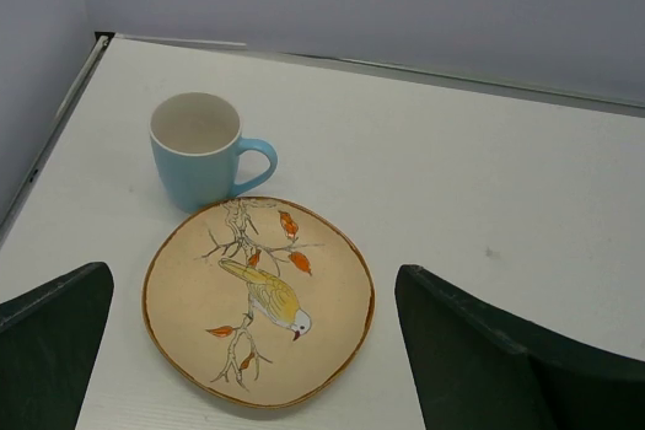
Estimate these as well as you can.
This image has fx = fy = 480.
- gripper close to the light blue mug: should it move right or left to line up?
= left
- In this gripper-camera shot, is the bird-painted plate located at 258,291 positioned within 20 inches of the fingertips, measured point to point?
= Yes
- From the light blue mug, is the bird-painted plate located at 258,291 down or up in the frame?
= down
